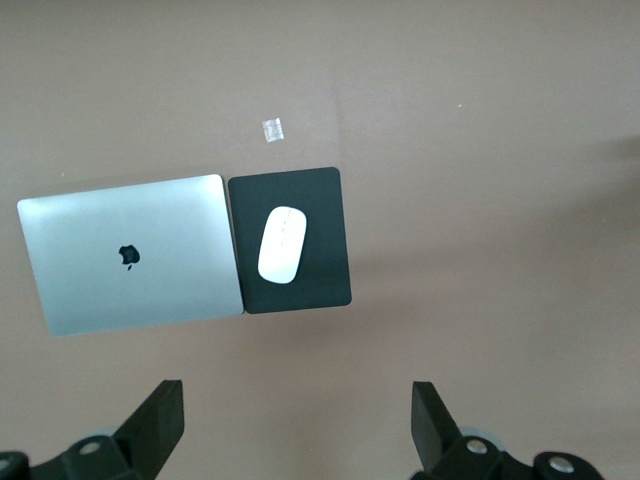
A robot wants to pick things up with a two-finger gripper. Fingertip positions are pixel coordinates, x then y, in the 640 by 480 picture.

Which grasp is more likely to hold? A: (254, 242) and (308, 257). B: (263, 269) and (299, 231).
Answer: A

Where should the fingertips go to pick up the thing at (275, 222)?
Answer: [[256, 240], [309, 250]]

